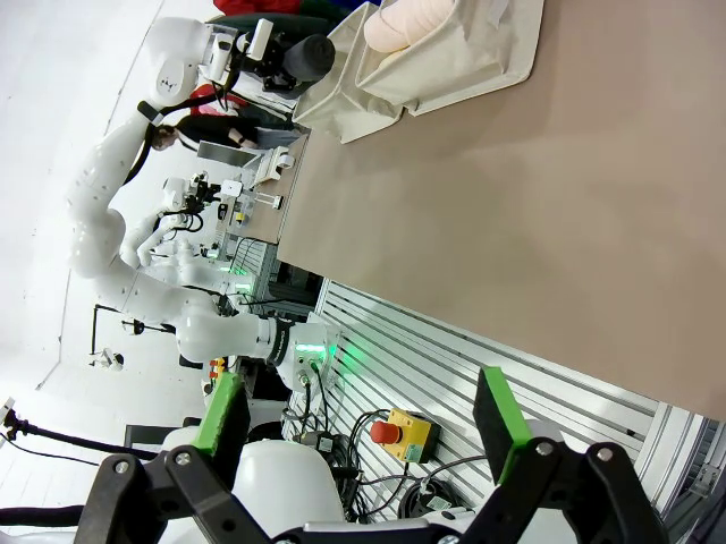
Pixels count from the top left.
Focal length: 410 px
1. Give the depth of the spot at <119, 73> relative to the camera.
About 3.39 m
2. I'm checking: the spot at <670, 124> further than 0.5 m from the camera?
No
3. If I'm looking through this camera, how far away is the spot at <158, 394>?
About 3.71 m
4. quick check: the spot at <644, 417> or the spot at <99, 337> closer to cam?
The spot at <644, 417>
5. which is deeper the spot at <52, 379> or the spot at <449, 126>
The spot at <52, 379>
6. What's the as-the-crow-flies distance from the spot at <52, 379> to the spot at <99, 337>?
About 0.68 m
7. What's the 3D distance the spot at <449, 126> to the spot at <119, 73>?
About 4.34 m
